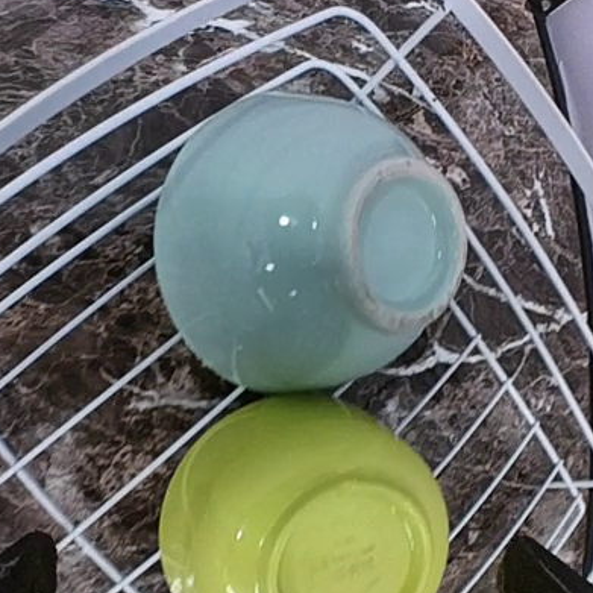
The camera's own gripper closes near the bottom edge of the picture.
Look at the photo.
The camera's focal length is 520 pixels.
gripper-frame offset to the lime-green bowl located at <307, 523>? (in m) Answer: 0.009m to the right, then 0.037m down, then 0.046m forward
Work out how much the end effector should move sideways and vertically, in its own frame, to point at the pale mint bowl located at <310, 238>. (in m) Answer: 0.009m to the right, then 0.043m up
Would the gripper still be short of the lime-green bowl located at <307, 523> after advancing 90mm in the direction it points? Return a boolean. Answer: false
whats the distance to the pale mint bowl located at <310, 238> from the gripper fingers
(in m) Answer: 0.088m
